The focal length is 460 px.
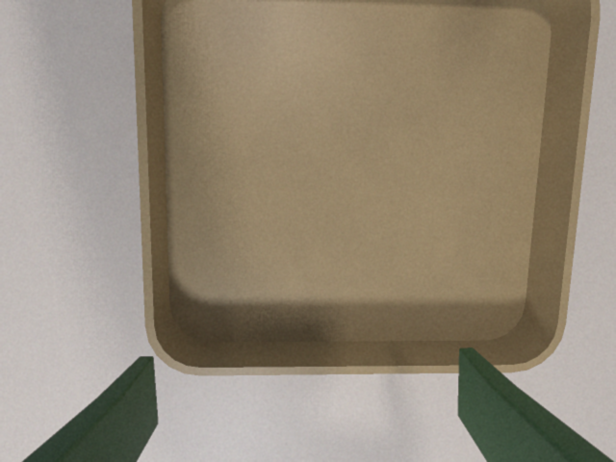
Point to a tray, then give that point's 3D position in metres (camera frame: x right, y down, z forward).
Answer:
(359, 181), at (0.029, -0.028, 0.257)

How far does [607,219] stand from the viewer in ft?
0.893

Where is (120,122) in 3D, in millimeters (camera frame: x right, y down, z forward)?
(-100, -58, 248)

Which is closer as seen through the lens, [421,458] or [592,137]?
[592,137]

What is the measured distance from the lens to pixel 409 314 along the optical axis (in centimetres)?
27.1

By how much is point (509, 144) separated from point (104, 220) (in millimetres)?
229

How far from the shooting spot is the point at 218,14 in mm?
239

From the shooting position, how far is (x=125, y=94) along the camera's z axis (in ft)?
0.805

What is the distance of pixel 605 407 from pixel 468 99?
213 millimetres

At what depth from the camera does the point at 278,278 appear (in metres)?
0.263

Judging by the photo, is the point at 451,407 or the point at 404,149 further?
the point at 451,407

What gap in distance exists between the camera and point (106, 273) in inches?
10.24

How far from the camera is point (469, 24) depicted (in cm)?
24.7

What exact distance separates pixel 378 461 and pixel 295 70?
9.40 inches

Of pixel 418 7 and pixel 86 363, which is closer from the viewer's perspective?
pixel 418 7

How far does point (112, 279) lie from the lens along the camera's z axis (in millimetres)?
261

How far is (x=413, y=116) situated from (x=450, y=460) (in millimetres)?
213

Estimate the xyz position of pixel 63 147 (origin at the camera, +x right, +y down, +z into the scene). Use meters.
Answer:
(-0.131, -0.045, 0.248)
